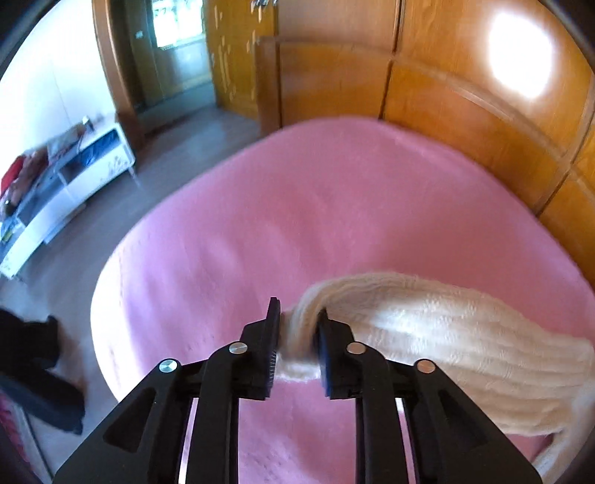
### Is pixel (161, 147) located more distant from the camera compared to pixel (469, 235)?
yes

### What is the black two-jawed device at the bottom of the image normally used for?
Gripping and picking up objects

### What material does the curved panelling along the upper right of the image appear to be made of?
The panelling appears to be made of polished wood.

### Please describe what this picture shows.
The picture shows a black two-jawed gripper at a cream-coloured ribbed fabric item on a pink-covered surface, with wooden panelling behind it and a low white unit and a doorway in the background.

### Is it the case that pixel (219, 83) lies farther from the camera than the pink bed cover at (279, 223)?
yes

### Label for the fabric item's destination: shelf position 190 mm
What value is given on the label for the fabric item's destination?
190 mm

